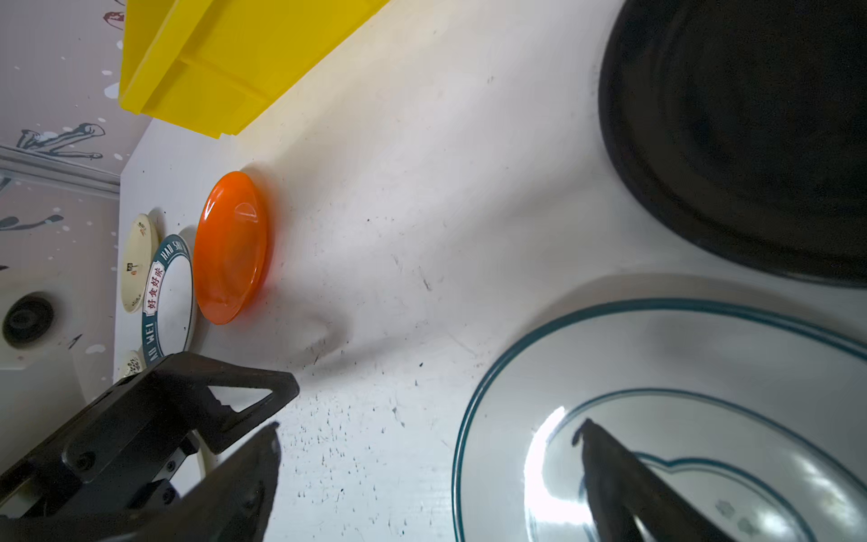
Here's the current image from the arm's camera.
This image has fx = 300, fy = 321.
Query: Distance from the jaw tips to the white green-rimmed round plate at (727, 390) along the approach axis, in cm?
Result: 2.1
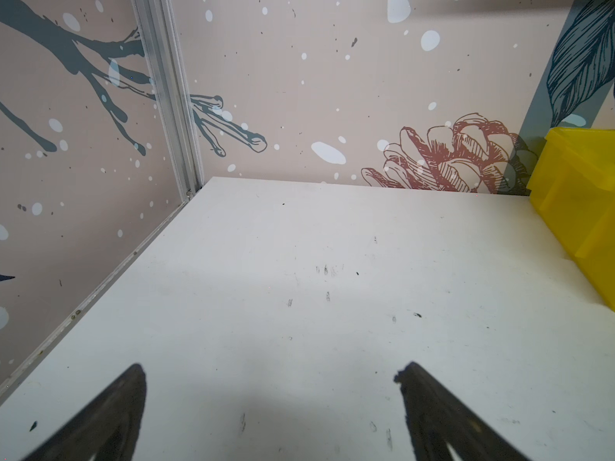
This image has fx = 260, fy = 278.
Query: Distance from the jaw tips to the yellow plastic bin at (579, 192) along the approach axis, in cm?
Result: 21.4
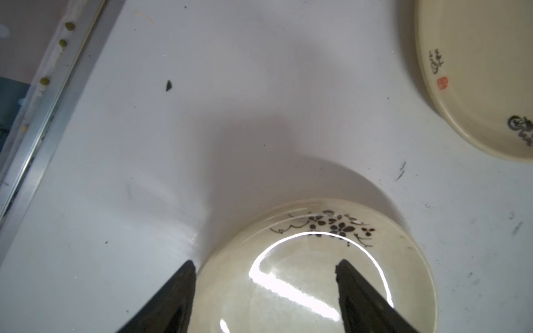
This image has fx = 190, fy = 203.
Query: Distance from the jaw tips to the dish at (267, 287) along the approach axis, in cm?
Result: 1.3
